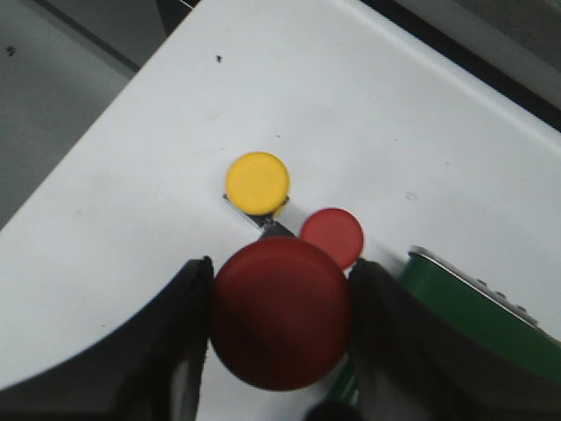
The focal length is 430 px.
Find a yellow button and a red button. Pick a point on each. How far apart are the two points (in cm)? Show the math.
Yellow button: pixel (258, 180), depth ≈ 25.0 cm
Red button: pixel (281, 307), depth ≈ 10.6 cm
Offset across the image ≈ 3.8 cm
Depth offset = 25.0 − 10.6 = 14.4 cm
Total distance = √(offset across the image² + depth offset²) = √(3.8² + 14.4²) = 14.9 cm
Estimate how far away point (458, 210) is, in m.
0.334
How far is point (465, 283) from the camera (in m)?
0.252
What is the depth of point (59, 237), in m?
0.306
